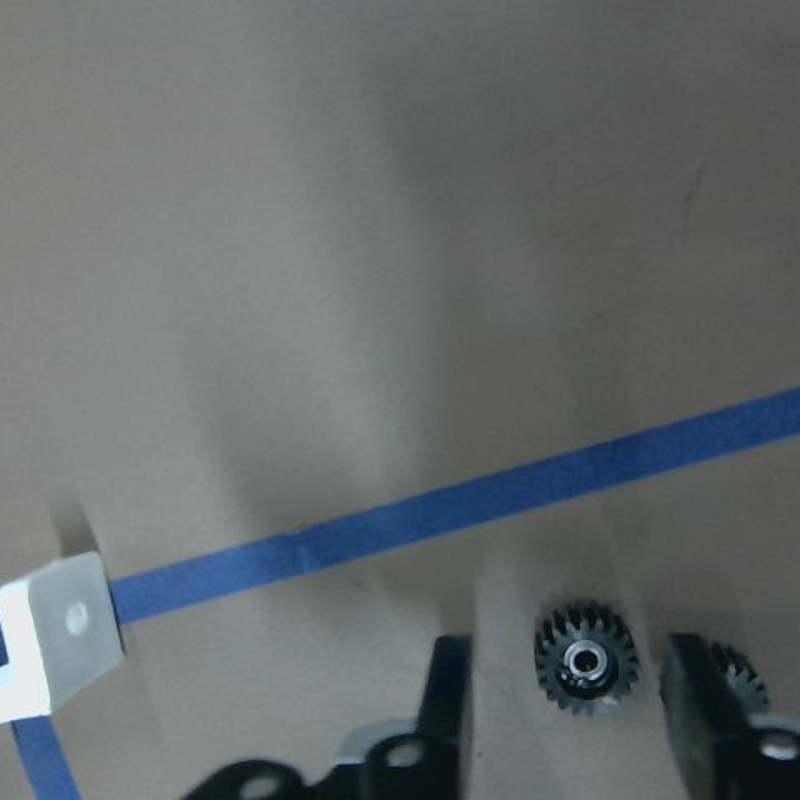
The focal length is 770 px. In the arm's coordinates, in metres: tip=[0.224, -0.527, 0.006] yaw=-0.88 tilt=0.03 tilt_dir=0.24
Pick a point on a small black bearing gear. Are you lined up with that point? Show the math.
Small black bearing gear: pixel (587, 662)
Spot straight below the gripper: (564, 663)
Error right in the image ~ 0.005 m
Error up in the image ~ 0.000 m
Image right, in the arm's axes = (cos(yaw), sin(yaw)) = (cos(-0.88), sin(-0.88)) = (0.637, -0.771)
Image up, in the arm's axes = (-sin(yaw), cos(yaw)) = (0.771, 0.637)
Move = error right * image right + error up * image up = 0.005 * (0.637, -0.771) + 0.000 * (0.771, 0.637) = (0.003, -0.004) m
Goal = tip + move = (0.224, -0.527) + (0.003, -0.004) = (0.227, -0.531) m
Distance to move = sqrt(0.003**2 + (-0.004)**2) = 0.005 m
Lined up (within 0.02 m)? 0.005 < 0.02, so yes
